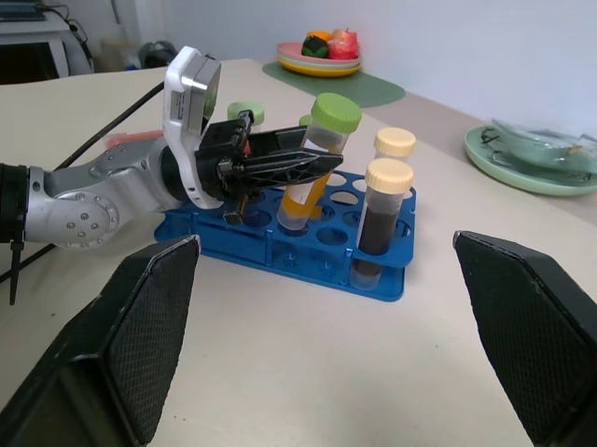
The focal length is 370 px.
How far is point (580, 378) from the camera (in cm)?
5.8
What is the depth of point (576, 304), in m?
0.06
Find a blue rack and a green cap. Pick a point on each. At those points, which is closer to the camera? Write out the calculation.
Blue rack: at (315, 255), depth: about 32.4 cm
Green cap: at (334, 111), depth: about 23.4 cm
Comparison: 23.4 < 32.4
Answer: green cap
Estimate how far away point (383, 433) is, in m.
0.23
